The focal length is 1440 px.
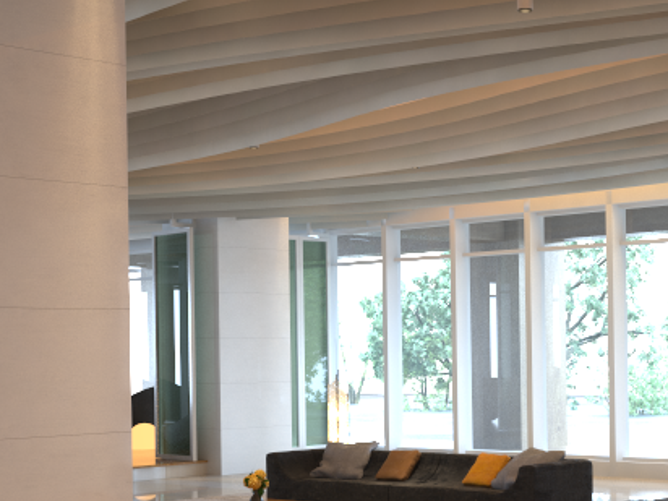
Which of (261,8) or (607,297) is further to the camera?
(607,297)

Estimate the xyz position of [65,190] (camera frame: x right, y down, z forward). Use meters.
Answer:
(-1.30, -0.29, 7.42)

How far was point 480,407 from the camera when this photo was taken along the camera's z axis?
2000 cm

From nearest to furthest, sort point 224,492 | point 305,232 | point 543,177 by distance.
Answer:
point 543,177 < point 224,492 < point 305,232

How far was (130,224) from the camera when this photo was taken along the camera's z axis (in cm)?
2115

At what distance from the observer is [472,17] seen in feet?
27.4

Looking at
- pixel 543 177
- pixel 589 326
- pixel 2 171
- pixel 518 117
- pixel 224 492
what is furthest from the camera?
pixel 589 326

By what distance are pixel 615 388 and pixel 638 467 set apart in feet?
3.48

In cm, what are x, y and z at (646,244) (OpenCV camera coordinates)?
(395, -10, 1801)

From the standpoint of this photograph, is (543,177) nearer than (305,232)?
Yes

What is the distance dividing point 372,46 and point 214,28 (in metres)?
1.04

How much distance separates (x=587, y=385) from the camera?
1860 centimetres

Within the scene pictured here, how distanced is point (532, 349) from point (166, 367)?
520cm

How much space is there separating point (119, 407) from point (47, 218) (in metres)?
1.02

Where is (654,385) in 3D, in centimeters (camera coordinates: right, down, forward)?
(403, 169, 1780)

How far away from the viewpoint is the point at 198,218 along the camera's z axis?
20.1 metres

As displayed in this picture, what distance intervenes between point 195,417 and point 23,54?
13.1m

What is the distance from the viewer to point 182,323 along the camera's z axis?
800 inches

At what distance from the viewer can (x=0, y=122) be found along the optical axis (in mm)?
7212

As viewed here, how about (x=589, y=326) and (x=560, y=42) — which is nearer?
(x=560, y=42)

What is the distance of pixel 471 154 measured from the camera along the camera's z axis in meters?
14.0

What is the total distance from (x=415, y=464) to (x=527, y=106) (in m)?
4.24

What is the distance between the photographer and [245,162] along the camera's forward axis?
1599 centimetres
